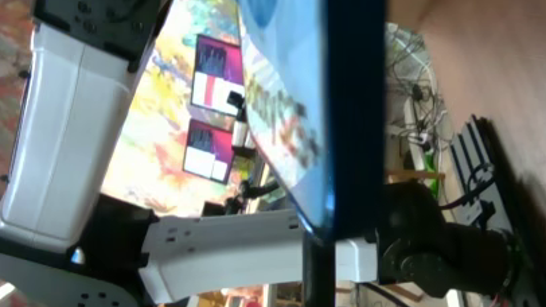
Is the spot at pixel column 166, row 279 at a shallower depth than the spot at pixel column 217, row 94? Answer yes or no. yes
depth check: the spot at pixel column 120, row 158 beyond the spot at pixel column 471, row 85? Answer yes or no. yes
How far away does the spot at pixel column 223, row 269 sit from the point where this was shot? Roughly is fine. 0.4 m
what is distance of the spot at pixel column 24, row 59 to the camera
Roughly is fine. 2.9 m
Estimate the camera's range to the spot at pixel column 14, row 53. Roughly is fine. 2.9 m
